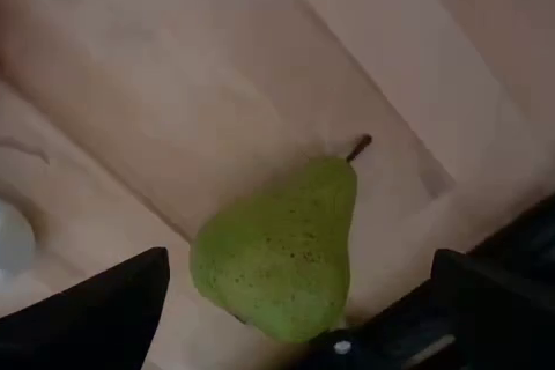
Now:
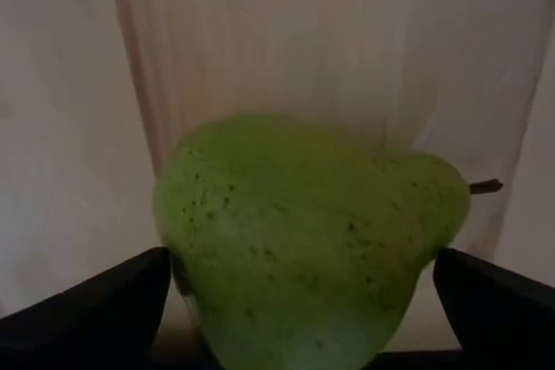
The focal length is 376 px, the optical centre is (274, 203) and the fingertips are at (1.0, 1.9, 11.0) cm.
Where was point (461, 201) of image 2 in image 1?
[345, 172]
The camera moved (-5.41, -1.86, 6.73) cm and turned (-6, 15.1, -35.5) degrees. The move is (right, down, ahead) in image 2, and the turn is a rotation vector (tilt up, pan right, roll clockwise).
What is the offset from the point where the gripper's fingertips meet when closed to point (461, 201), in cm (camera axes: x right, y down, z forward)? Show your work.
Same point in image 1: (345, 172)
Lens distortion: small
Corrected for the turn = (345, 172) rotated by (6, -15.1, 35.5) degrees = (268, 152)
Shift in x = 268 − 461 = -193 px
Pixels from centre = 268 − 274 = -6 px
Depth = (focal length × move right − pixels from centre × move ahead) / shift = (376 × (-5.41) − (-6) × 6.73) / (-193) = (-2034.16 − (-40.38)) / (-193) = -1993.78 / (-193) = 10.3 cm
Right of the camera = (x − centre x) × depth / focal length = (461 − 274) × 10.3 / 376 = 5.1 cm
Down from the camera = (y − centre y) × depth / focal length = (201 − 203) × 10.3 / 376 = -0.1 cm
Offset = (right, down, depth) − fingertips = (5.1, -0.1, 10.3) − (1.0, 1.9, 11.0) = (4.1, -2.0, -0.7) cm
Is that point where the fingertips would close? no
